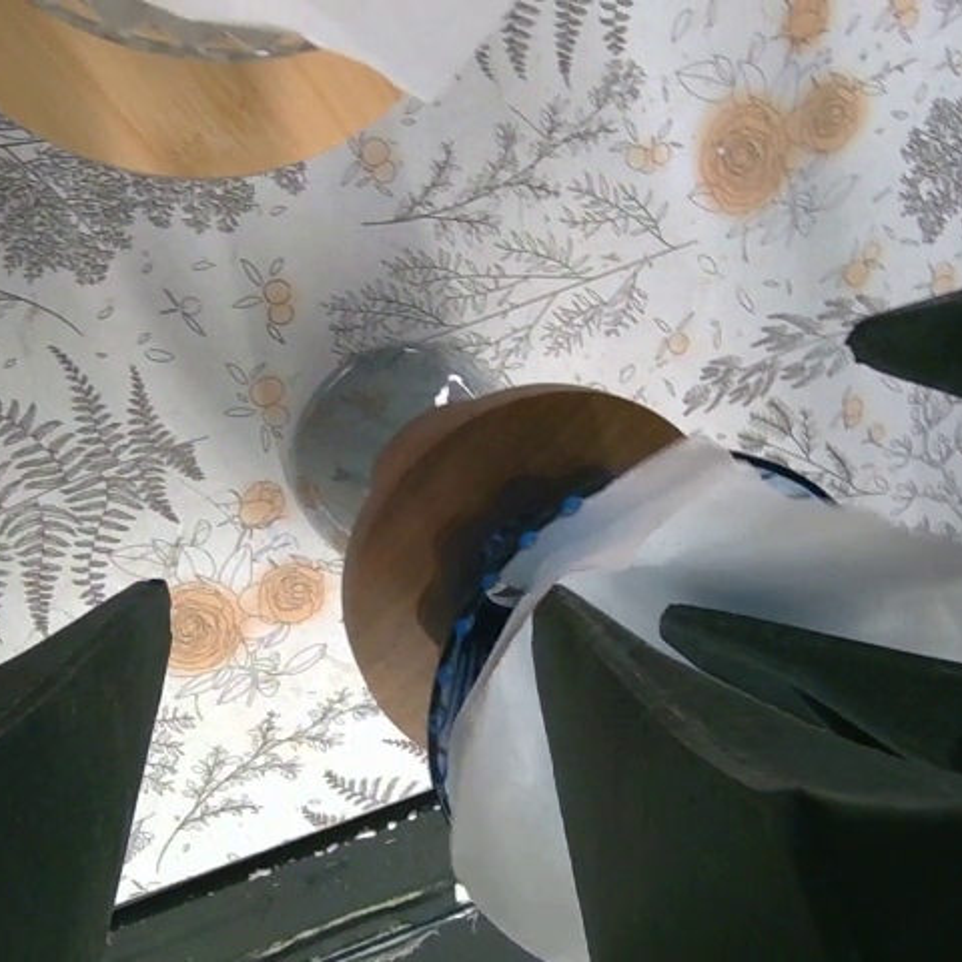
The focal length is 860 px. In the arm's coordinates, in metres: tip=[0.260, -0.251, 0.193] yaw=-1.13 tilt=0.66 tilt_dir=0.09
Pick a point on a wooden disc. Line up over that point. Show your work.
Wooden disc: pixel (163, 115)
Where the gripper would land: (228, 417)
Offset right in the picture ≈ -0.026 m
Offset up in the picture ≈ 0.083 m
Picture right, in the arm's axes = (cos(yaw), sin(yaw)) = (cos(-1.13), sin(-1.13)) = (0.427, -0.904)
Picture up, in the arm's axes = (-sin(yaw), cos(yaw)) = (0.904, 0.427)
Move = offset right · picture right + offset up · picture up = -0.026 · (0.427, -0.904) + 0.083 · (0.904, 0.427) = (0.064, 0.059) m
Target = tip + move = (0.260, -0.251) + (0.064, 0.059) = (0.324, -0.192) m
Length of the move = √(0.064² + 0.059²) = 0.087 m
Lined up before the move (within 0.02 m)? 0.087 ≥ 0.02, so no
